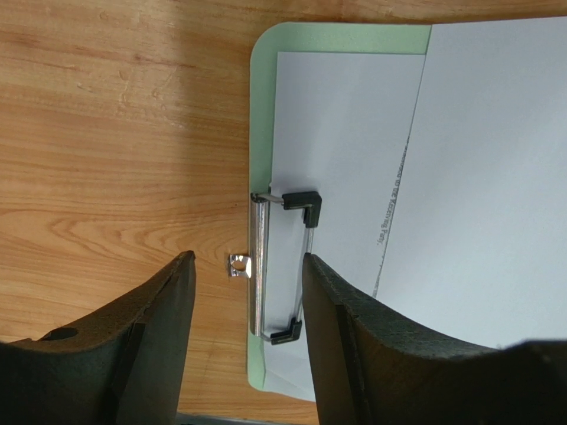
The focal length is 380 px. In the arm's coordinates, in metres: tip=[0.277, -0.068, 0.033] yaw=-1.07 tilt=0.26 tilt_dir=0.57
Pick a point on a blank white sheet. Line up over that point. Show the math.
Blank white sheet: at (503, 269)
Spot straight below the gripper: (250, 228)
Error right in the picture ≈ 0.125 m
Error up in the picture ≈ -0.025 m
Picture right, in the arm's axes = (cos(yaw), sin(yaw)) = (cos(-1.07), sin(-1.07)) = (0.480, -0.877)
Picture up, in the arm's axes = (-sin(yaw), cos(yaw)) = (0.877, 0.480)
Move = error right * picture right + error up * picture up = 0.125 * (0.480, -0.877) + (-0.025) * (0.877, 0.480) = (0.038, -0.122) m
New position = tip + move = (0.277, -0.068) + (0.038, -0.122) = (0.315, -0.190) m
Distance to move = sqrt(0.038^2 + (-0.122)^2) = 0.128 m
Already lined up (within 0.02 m)? 0.128 >= 0.02, so no
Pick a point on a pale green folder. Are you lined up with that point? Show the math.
Pale green folder: at (290, 36)
Spot straight below the gripper: (250, 228)
Error right in the picture ≈ 0.013 m
Error up in the picture ≈ 0.078 m
Picture right, in the arm's axes = (cos(yaw), sin(yaw)) = (cos(-1.07), sin(-1.07)) = (0.480, -0.877)
Picture up, in the arm's axes = (-sin(yaw), cos(yaw)) = (0.877, 0.480)
Move = error right * picture right + error up * picture up = 0.013 * (0.480, -0.877) + 0.078 * (0.877, 0.480) = (0.075, 0.026) m
New position = tip + move = (0.277, -0.068) + (0.075, 0.026) = (0.352, -0.042) m
Distance to move = sqrt(0.075^2 + 0.026^2) = 0.079 m
Lined up (within 0.02 m)? 0.079 >= 0.02, so no
